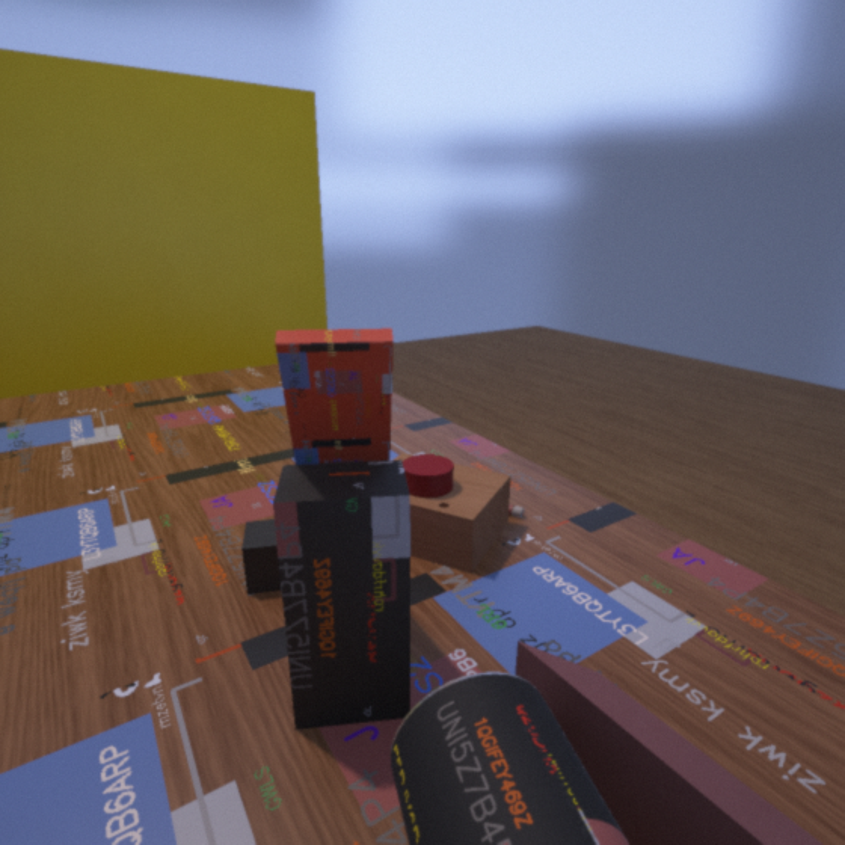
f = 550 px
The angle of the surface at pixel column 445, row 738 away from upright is 58 degrees.
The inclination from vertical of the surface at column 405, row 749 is 26 degrees.
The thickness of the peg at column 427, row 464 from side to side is 39 millimetres.
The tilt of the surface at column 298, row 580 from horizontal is 90 degrees.
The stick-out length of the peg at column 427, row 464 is 18 millimetres.
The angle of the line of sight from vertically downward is 70 degrees.
